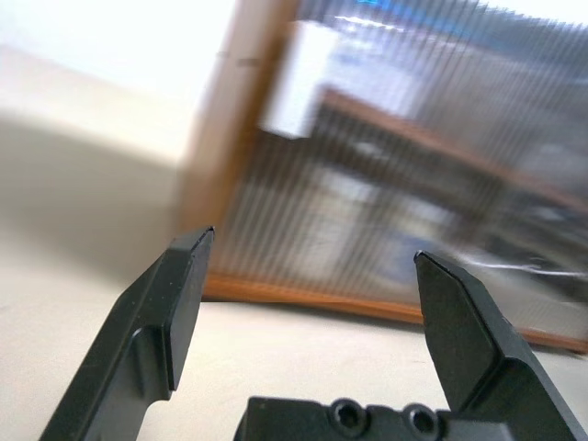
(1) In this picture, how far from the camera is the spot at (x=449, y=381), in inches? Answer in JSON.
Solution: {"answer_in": 3.3}
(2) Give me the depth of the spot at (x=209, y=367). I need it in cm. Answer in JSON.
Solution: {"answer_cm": 17.2}
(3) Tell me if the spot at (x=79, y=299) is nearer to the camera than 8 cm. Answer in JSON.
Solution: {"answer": false}
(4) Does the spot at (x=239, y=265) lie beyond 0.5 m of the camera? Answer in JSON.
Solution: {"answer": false}
